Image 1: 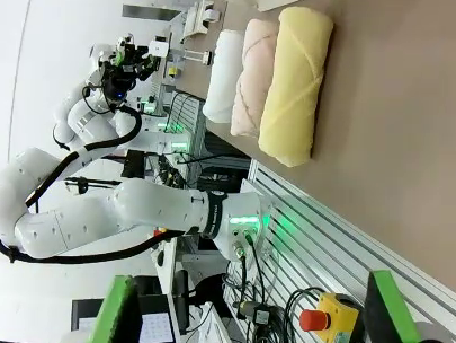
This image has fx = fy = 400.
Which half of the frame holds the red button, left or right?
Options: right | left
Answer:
right
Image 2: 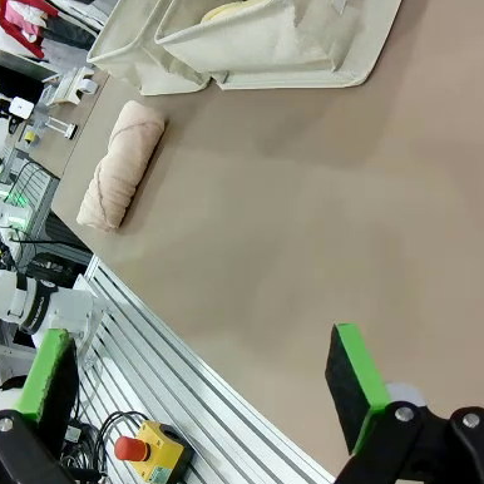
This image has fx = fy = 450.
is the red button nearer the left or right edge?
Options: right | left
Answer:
left
